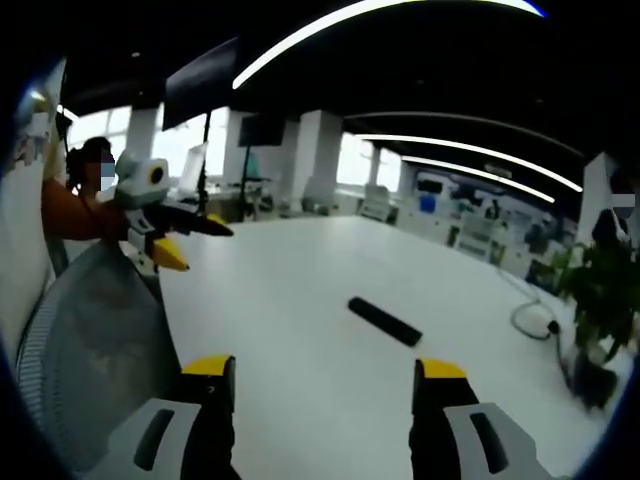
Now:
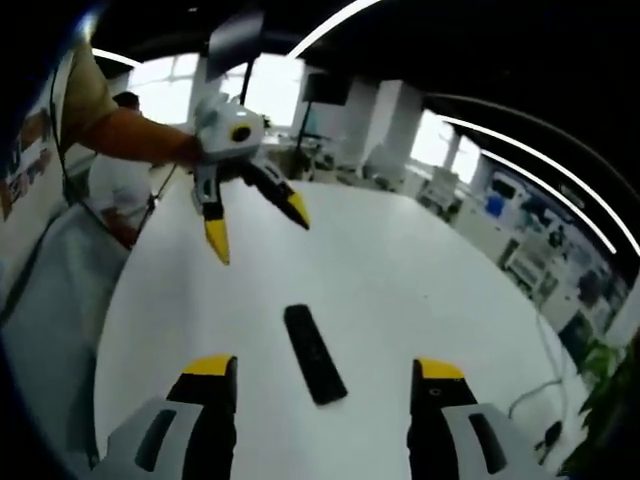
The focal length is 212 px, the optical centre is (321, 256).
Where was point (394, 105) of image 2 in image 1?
[317, 135]
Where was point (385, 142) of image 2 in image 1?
[314, 172]
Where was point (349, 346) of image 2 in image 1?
[398, 313]
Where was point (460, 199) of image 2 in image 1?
[396, 207]
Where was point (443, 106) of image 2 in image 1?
[361, 125]
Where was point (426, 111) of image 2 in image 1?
[345, 134]
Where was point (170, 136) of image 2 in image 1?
moved
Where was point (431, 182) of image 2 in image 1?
[365, 199]
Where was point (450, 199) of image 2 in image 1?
[386, 210]
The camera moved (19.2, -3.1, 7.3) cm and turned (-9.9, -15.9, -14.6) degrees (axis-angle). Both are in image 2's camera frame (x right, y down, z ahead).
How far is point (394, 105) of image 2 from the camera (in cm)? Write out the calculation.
In image 1: (317, 135)
Lens distortion: too large to triangulate
Depth ≈ 286.3 cm
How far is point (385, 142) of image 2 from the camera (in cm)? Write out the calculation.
In image 1: (314, 172)
Lens distortion: too large to triangulate
Depth ≈ 326.6 cm
